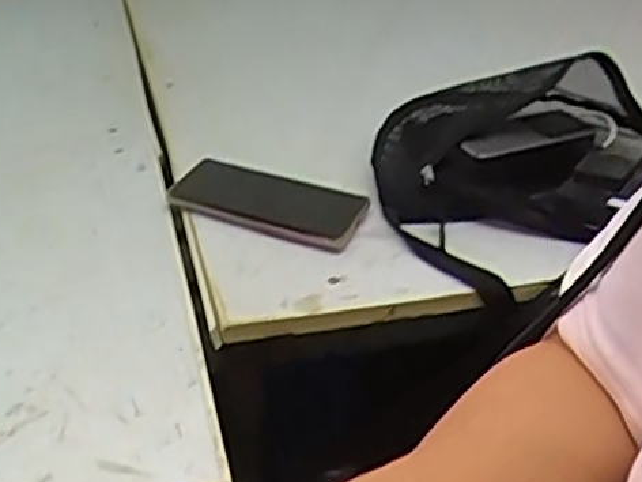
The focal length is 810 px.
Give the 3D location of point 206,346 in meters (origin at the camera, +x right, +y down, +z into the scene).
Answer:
(-0.081, 0.074, 0.569)

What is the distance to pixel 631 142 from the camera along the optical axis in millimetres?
781

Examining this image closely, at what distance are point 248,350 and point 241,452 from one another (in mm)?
102

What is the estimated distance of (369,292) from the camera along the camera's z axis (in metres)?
0.604

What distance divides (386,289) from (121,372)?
7.98 inches

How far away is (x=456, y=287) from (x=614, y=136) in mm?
276

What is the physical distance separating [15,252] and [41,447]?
0.200 m

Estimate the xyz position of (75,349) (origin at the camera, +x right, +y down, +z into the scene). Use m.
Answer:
(-0.166, 0.073, 0.540)

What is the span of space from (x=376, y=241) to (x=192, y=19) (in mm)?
432

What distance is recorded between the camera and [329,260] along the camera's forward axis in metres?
0.632

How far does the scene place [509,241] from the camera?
66.3cm

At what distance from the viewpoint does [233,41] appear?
1.011 m

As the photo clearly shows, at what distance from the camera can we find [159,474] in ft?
1.538

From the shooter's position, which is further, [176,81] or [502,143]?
[176,81]

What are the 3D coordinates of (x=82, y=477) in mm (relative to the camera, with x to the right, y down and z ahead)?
(-137, 136, 460)

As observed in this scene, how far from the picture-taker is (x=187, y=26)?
0.922 metres

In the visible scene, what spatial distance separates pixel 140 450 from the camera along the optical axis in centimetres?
48.1

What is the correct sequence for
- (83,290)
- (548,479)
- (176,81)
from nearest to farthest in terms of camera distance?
(548,479)
(83,290)
(176,81)

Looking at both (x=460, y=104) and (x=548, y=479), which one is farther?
(x=460, y=104)

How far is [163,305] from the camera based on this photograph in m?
0.586

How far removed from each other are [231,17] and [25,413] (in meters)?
0.652

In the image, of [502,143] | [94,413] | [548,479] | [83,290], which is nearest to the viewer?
[548,479]
